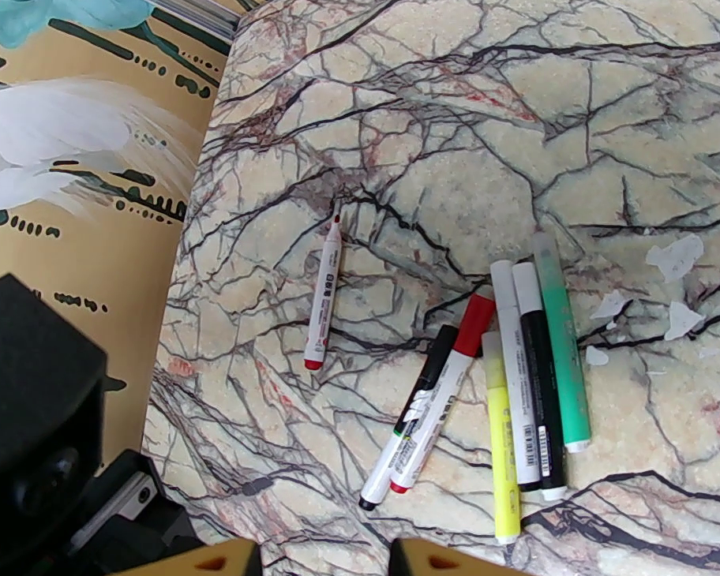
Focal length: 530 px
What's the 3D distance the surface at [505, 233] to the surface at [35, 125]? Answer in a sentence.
It's about 0.606m.
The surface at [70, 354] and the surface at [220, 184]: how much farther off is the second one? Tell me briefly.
About 0.541m further away.
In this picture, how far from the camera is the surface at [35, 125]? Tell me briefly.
Somewhere near 0.583m.
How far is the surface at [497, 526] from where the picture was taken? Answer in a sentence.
Its depth is about 0.286m.
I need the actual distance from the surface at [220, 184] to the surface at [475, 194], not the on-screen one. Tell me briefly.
Roughly 0.365m in a straight line.
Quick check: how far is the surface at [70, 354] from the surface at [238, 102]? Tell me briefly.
Straight line: 0.620m.
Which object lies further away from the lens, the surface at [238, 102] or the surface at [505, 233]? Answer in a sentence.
It's the surface at [238, 102].
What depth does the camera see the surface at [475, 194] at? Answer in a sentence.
I'd say 0.366m.
